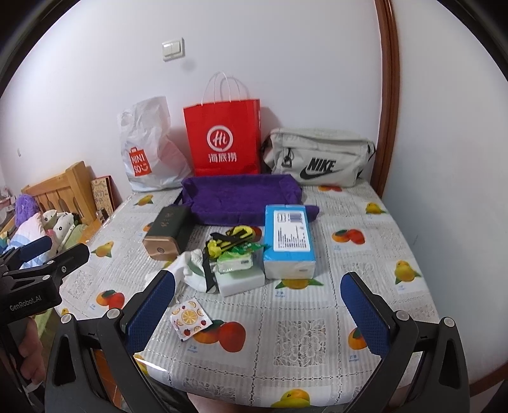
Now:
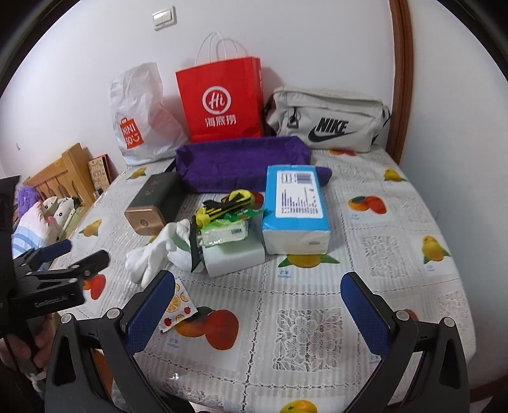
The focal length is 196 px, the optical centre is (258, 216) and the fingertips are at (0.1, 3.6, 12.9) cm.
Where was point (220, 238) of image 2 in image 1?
[232, 267]
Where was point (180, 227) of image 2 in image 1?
[194, 256]
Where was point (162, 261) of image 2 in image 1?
[179, 283]
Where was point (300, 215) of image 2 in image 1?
[292, 249]
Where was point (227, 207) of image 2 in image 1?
[234, 241]
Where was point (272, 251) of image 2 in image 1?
[270, 277]
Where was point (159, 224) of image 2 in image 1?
[173, 252]
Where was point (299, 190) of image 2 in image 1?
[292, 228]
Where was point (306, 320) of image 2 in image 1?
[297, 328]
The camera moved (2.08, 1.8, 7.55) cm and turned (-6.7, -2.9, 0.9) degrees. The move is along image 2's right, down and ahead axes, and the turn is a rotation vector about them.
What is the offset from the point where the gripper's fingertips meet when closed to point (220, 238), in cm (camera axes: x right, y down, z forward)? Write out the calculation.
Match in image 1: (232, 267)
Lens distortion: small
Corrected for the turn = (232, 267) rotated by (6.7, 2.9, -0.9) degrees = (243, 243)
Shift in x = 243 - 220 = 23 px
Pixels from centre = 243 - 258 = -15 px
Depth = (focal length × move right - pixels from centre × move ahead) / shift = (196 × 2.08 - (-15) × 7.55) / 23 = (407.68 - (-113.25)) / 23 = 520.93 / 23 = 22.6 cm
Right of the camera = (x - centre x) × depth / focal length = (220 - 258) × 22.6 / 196 = -4.4 cm
Down from the camera = (y - centre y) × depth / focal length = (238 - 216) × 22.6 / 196 = 2.5 cm
From the fingertips = (right, down, depth) - fingertips = (-4.4, 2.5, 22.6) - (0.1, 3.6, 12.9) = (-4.5, -1.1, 9.7) cm
Is that point where the fingertips would close? no
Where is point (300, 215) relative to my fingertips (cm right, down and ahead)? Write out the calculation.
Match in image 1: (292, 249)
Lens distortion: too large to triangulate
Estimated depth ≈ 25.4 cm
Right of the camera ≈ 5.6 cm
Down from the camera ≈ -0.1 cm
From the fingertips = (right, down, depth) - fingertips = (5.6, -0.1, 25.4) - (0.1, 3.6, 12.9) = (5.5, -3.7, 12.5) cm
Is that point where the fingertips would close? no
